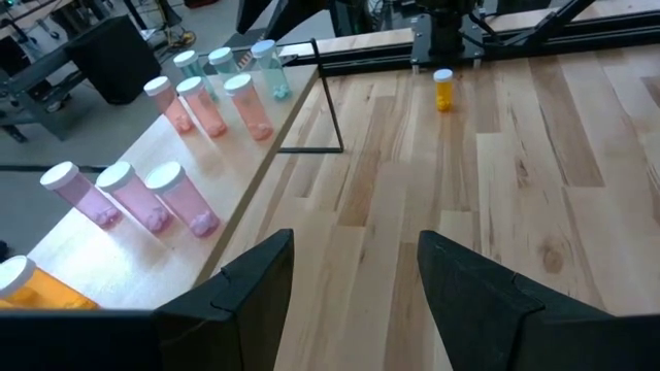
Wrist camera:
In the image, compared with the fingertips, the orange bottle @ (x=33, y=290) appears lower.
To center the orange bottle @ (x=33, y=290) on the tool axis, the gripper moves 7 inches left and 3 inches down.
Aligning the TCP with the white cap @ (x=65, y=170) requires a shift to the left.
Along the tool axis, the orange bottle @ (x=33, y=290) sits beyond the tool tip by 3 inches.
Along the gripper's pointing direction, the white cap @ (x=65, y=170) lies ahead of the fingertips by 6 inches.
